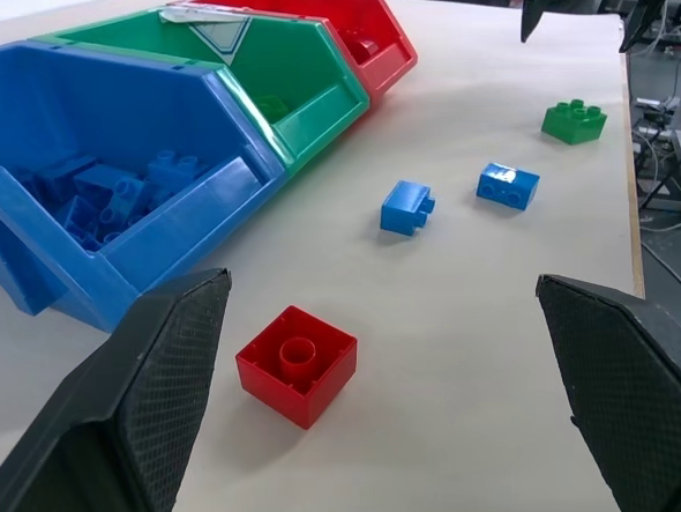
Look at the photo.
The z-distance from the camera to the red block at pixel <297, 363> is 158 millimeters.
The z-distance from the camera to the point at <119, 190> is 243 millimeters.
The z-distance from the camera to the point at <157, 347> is 66 millimeters.
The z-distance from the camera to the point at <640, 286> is 217 millimeters.
